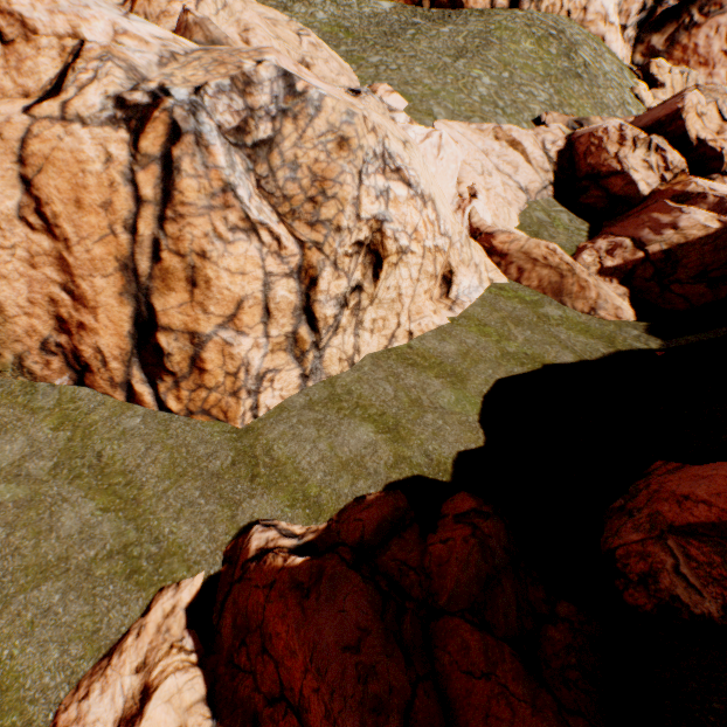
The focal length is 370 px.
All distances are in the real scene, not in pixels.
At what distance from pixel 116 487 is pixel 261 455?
3442 mm

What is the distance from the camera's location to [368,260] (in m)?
11.2

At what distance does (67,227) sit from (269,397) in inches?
261

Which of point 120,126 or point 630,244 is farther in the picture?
point 630,244

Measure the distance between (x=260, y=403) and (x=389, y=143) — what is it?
842 centimetres

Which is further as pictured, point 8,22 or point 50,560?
point 8,22

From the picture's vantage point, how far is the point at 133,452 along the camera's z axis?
9.71 meters

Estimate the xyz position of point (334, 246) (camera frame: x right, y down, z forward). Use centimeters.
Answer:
(-79, -323, 1025)

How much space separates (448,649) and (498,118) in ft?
99.6

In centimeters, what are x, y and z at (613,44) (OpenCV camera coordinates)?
(3026, -3866, 4547)

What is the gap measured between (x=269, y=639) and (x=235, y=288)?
7.73 metres

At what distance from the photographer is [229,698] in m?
6.61

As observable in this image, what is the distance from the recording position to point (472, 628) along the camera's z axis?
270 inches

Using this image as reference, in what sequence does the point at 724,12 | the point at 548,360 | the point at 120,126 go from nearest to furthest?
the point at 120,126 → the point at 548,360 → the point at 724,12

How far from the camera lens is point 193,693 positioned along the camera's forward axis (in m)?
6.53

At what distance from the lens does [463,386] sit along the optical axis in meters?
12.2

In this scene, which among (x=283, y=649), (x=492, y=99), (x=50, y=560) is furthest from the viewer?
(x=492, y=99)

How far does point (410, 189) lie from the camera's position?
1146 centimetres

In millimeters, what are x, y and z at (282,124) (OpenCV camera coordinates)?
(-2213, -6504, 10162)

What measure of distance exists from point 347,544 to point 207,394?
550 centimetres

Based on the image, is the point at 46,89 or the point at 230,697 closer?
the point at 230,697

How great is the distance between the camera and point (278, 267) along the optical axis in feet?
32.7

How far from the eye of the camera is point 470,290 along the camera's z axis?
50.9 ft
